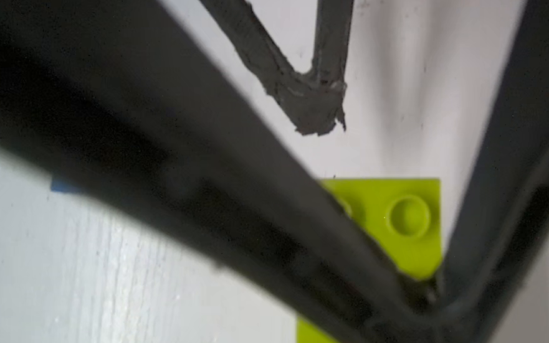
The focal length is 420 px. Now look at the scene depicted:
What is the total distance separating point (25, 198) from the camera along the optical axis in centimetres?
20.3

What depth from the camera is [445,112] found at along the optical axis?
0.176 meters

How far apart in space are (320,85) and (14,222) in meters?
0.147

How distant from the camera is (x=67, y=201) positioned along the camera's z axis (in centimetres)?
20.0

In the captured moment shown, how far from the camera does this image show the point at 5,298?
19.7 centimetres

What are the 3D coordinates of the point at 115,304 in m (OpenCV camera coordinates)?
(-0.062, 0.051, 0.189)

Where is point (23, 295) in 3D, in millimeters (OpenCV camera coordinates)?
(-99, 48, 196)

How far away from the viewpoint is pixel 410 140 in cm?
17.7

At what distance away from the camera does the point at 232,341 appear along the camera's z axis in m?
0.178

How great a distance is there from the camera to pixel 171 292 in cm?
18.6

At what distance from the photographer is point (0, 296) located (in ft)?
0.649

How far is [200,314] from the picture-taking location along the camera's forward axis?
18.2 centimetres

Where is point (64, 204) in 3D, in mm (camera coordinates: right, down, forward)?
(-85, 13, 200)
